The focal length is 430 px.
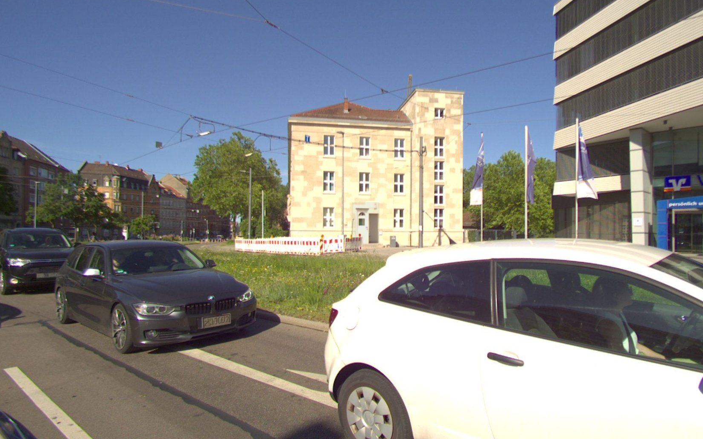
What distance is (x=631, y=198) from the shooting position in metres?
30.5

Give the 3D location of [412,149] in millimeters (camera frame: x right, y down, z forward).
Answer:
(6222, -6881, 43001)

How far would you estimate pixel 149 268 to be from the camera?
7.43 meters

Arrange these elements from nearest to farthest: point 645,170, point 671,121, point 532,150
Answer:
point 532,150
point 671,121
point 645,170

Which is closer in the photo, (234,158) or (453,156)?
(453,156)

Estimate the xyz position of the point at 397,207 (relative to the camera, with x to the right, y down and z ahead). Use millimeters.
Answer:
(4684, -1237, 43266)

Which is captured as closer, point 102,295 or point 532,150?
point 102,295

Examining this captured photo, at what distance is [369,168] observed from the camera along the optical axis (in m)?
43.0

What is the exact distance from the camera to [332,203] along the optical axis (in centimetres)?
4229

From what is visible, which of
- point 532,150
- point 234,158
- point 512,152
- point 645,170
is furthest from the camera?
point 512,152

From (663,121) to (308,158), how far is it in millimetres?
28461

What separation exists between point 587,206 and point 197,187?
49172 millimetres

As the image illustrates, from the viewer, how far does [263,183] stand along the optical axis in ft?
221

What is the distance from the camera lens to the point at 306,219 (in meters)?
41.8

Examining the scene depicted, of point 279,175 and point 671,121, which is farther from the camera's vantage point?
point 279,175

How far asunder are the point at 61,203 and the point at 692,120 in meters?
77.5

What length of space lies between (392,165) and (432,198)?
519 cm

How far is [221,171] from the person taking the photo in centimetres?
7450

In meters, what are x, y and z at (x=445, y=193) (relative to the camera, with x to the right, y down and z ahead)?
(9.42, -2.59, 42.53)

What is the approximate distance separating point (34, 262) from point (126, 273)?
18.6 ft

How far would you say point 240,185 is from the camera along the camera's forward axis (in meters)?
65.9

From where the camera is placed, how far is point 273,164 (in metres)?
70.2

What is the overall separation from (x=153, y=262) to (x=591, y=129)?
105 feet
